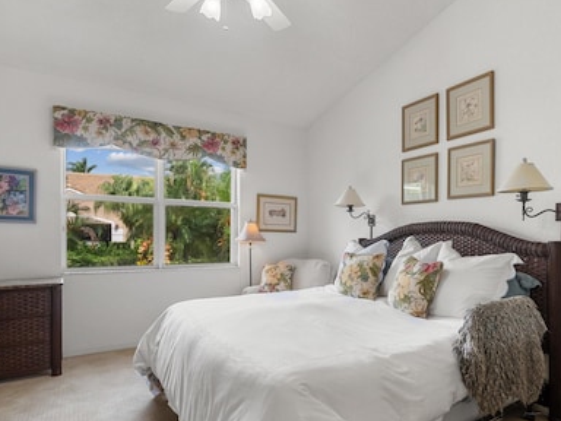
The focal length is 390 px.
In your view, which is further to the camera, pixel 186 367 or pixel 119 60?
pixel 119 60

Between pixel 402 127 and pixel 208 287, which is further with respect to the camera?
pixel 208 287

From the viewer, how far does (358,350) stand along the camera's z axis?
62.8 inches

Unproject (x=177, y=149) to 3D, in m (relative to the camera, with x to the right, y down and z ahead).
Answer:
(-1.00, -0.60, 4.09)

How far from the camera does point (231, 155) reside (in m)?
4.34

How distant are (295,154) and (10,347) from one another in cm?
323

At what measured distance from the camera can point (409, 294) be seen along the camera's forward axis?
232 cm

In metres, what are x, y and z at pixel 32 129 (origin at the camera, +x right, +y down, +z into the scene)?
(-2.06, -0.68, 3.64)

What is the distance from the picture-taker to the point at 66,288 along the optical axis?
12.1 feet

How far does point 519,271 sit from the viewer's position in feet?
7.56

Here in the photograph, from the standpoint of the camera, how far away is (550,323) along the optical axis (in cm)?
210

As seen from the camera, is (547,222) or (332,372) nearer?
(332,372)

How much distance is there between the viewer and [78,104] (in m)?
3.79

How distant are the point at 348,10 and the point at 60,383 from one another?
11.7ft

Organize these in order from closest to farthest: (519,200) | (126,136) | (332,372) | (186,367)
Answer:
1. (332,372)
2. (186,367)
3. (519,200)
4. (126,136)

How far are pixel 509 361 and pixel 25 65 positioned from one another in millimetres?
4158

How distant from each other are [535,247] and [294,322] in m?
1.57

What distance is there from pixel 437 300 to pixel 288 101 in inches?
110

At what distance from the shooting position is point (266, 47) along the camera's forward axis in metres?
3.44

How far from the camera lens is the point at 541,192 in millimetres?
2296

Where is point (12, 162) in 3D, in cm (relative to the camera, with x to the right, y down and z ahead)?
(-218, -38, 357)

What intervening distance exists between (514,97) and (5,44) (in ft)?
12.4

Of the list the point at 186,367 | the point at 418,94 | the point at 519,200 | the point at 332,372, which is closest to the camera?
the point at 332,372
